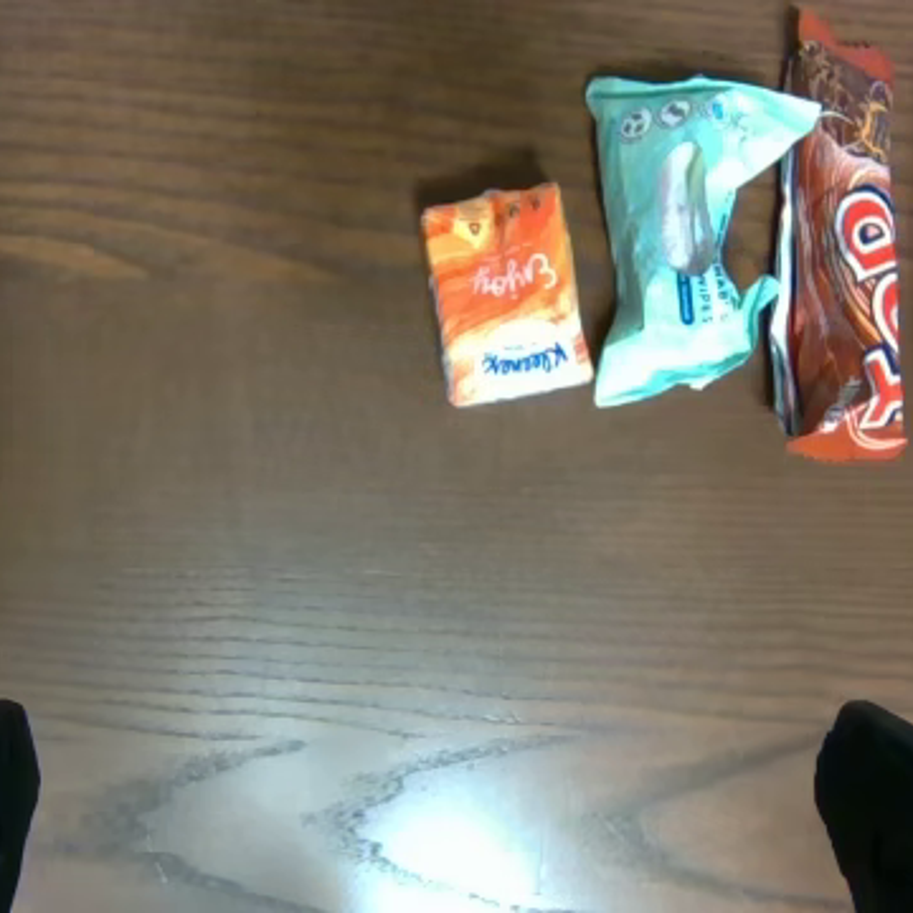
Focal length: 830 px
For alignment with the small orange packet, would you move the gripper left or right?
Right
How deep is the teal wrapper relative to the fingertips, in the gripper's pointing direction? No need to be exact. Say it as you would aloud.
Twenty-two centimetres
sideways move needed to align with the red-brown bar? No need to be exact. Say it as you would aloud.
Fifteen centimetres to the right
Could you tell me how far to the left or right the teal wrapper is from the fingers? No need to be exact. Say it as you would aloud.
Nine centimetres to the right
